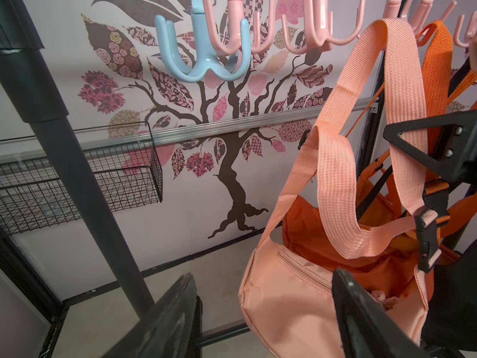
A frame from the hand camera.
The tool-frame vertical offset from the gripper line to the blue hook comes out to 8.9 cm up.
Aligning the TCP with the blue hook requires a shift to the left.
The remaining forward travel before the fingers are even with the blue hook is 11.8 cm.
